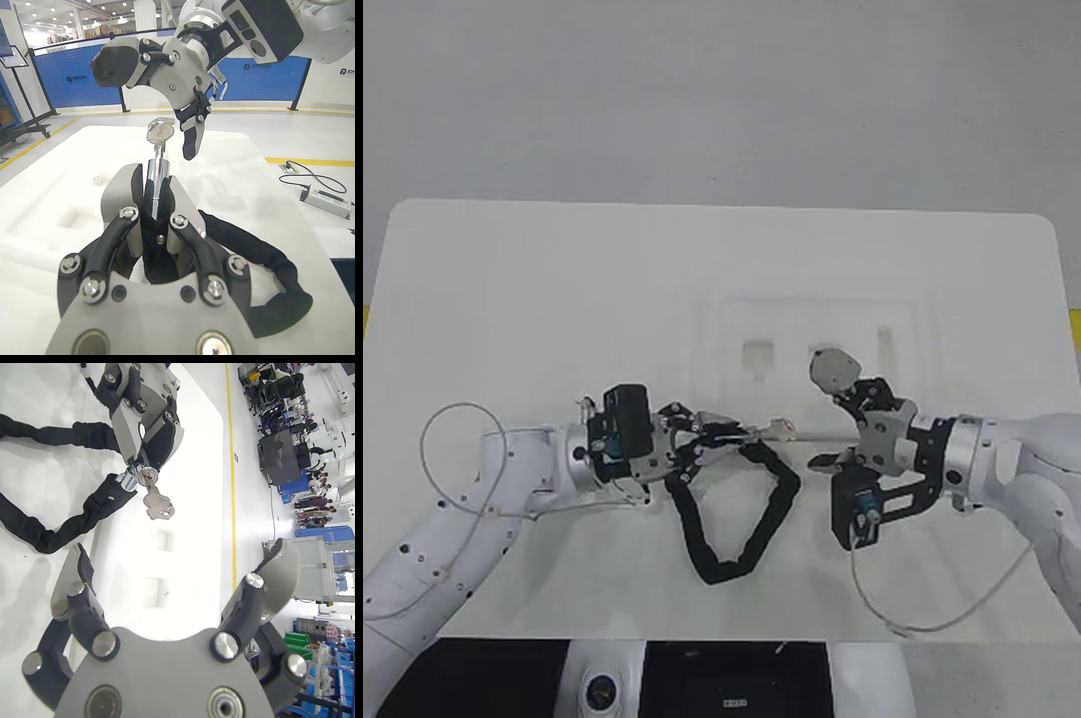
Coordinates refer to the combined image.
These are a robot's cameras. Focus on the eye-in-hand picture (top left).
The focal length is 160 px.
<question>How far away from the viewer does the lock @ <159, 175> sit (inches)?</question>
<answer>Approximately 5 inches.</answer>
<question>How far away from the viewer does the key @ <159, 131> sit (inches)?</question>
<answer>Approximately 5 inches.</answer>
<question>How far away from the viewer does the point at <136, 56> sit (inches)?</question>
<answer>Approximately 6 inches.</answer>
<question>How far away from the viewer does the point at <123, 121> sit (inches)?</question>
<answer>Approximately 100 inches.</answer>
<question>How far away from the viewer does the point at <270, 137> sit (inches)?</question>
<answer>Approximately 77 inches.</answer>
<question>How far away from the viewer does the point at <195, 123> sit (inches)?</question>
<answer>Approximately 8 inches.</answer>
